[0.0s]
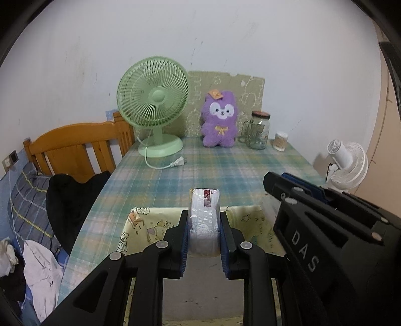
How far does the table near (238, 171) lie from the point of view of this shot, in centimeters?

44.9 cm

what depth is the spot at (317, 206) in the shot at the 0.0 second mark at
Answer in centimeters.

6.3 cm

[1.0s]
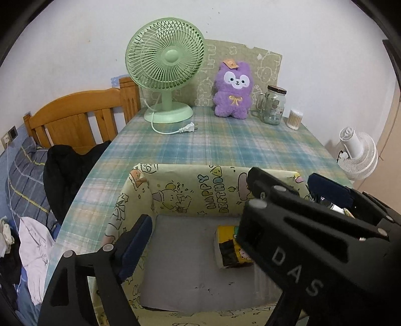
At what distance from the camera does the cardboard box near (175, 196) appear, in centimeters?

18.0 cm

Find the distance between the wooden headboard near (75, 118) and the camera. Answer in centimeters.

53.3 cm

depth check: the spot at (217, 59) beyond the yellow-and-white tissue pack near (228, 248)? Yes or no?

yes

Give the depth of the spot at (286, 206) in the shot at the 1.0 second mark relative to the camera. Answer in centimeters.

6.6 cm

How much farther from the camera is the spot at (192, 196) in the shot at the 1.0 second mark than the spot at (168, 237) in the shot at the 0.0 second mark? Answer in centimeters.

9.4 cm

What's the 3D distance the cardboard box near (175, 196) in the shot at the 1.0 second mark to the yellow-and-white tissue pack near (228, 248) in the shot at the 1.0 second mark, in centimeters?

8.7 cm

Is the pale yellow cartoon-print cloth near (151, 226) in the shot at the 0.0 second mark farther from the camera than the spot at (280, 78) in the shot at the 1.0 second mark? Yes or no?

no

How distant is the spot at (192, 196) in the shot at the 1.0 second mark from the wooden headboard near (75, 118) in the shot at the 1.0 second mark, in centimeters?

77.6 cm

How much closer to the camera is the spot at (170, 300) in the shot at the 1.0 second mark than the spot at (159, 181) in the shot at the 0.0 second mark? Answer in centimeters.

27.0 cm

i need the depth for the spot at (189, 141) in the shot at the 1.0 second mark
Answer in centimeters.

37.8 cm

